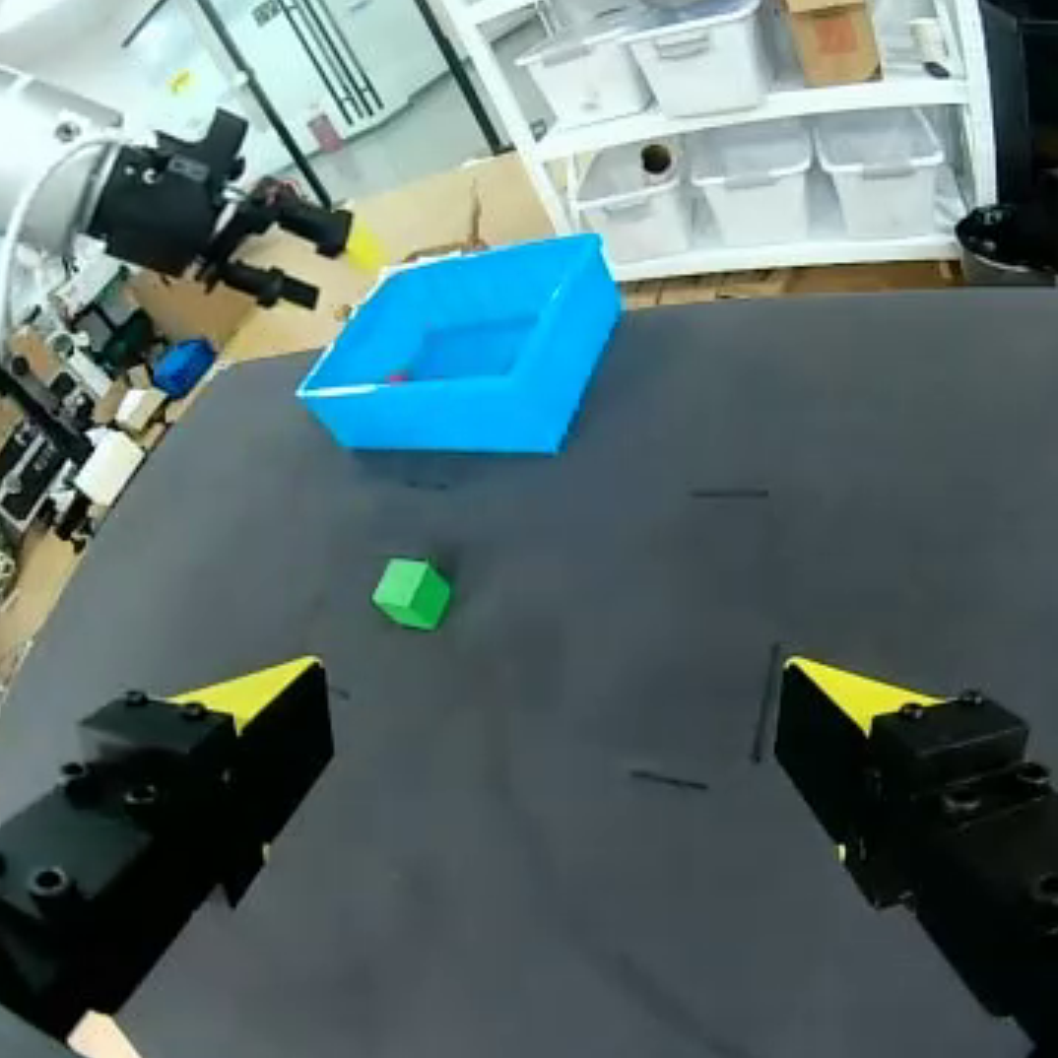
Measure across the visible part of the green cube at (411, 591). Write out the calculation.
Physical size ≈ 4.4 cm
Endpoints: (382, 577), (449, 610)
Apparent size = √((449 - 382)² + (610 - 577)²) = 75 px
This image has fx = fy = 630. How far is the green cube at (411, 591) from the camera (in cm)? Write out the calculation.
Depth = focal length × physical size / apparent size = 630 × 4.4 / 75 = 37.0 cm
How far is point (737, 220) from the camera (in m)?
1.452
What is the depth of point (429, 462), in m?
0.462
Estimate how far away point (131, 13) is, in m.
2.736
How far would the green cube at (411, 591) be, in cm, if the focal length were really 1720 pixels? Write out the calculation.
Depth = focal length × physical size / apparent size = 1720 × 4.4 / 75 = 100.9 cm
